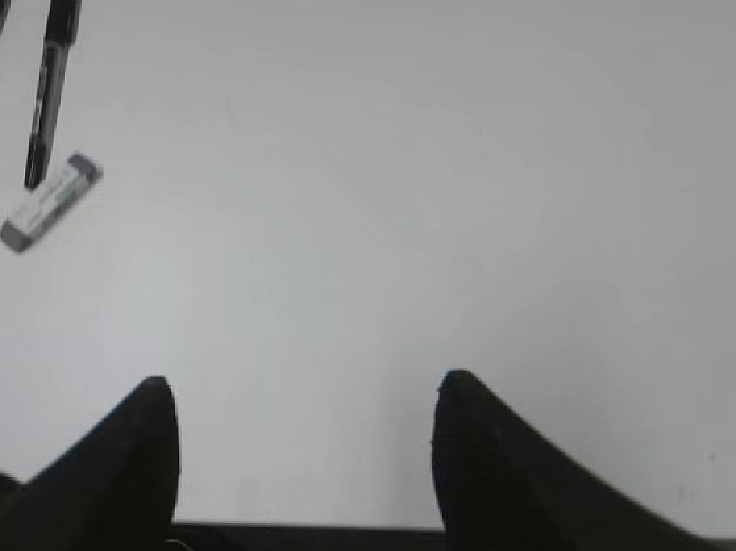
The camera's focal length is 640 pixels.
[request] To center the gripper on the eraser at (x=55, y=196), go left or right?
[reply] Left, judging by the image.
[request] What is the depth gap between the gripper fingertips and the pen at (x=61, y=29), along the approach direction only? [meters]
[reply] 0.296 meters from the fingertips.
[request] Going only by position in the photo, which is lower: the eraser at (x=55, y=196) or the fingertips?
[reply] The fingertips are lower in the photo.
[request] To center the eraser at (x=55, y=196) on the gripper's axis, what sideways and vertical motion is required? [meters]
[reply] It's 0.129 meters to the left and 0.022 meters down.
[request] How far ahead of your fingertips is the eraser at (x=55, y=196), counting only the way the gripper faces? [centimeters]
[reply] It's 23.4 centimeters.
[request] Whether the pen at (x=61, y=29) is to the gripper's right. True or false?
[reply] False.
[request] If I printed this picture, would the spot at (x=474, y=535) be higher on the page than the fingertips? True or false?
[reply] False.
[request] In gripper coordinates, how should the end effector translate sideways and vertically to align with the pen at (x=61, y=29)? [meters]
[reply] The in-plane displacement from the gripper axis to the pen at (x=61, y=29) amounts to 0.134 meters to the left and 0.056 meters up.
